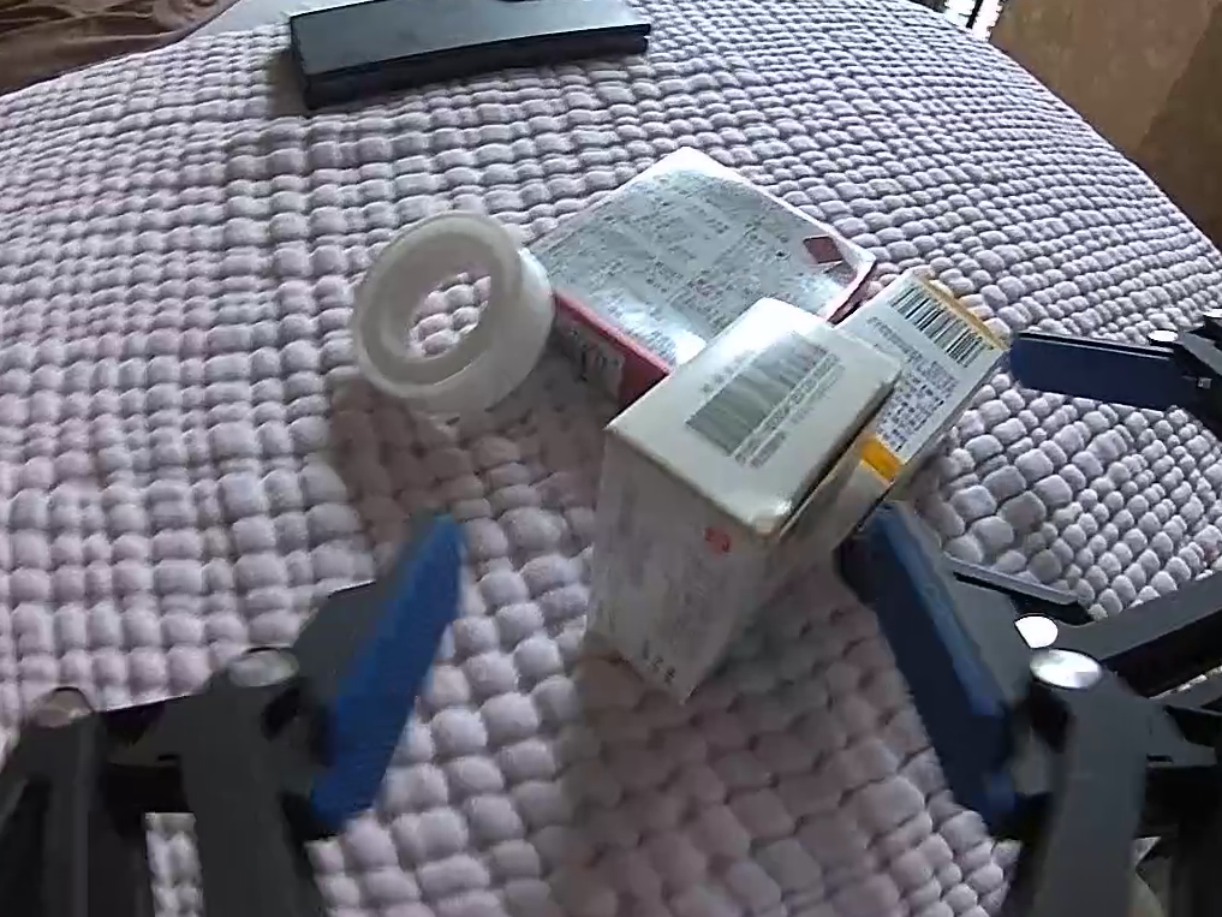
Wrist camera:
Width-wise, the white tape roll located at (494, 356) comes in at 5 cm.
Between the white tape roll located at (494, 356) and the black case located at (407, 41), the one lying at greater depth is the black case.
